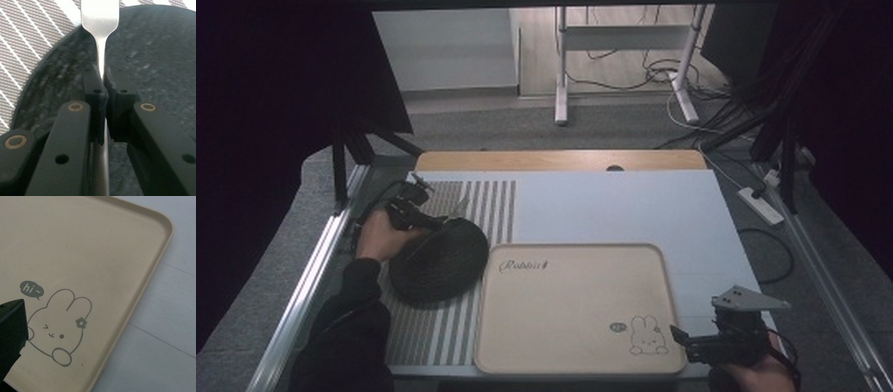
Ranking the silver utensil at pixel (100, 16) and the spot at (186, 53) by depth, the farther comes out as the spot at (186, 53).
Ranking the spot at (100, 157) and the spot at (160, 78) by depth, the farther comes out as the spot at (160, 78).
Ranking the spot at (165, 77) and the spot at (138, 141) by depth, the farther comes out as the spot at (165, 77).
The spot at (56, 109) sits 119 millimeters from the camera.
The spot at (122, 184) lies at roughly 136 millimeters from the camera.
